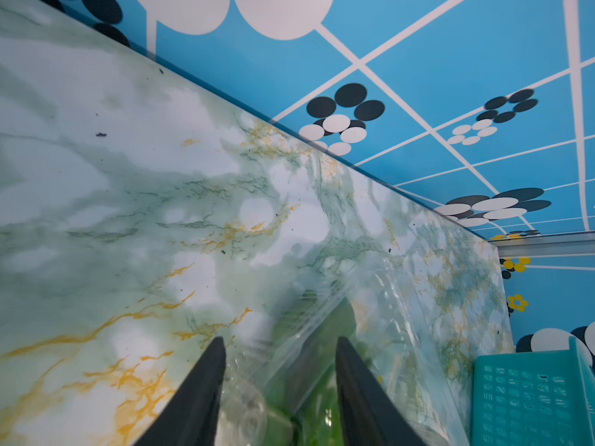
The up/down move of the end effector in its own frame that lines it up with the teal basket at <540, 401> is 215 millimetres down.
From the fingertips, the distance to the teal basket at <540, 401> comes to 375 millimetres.
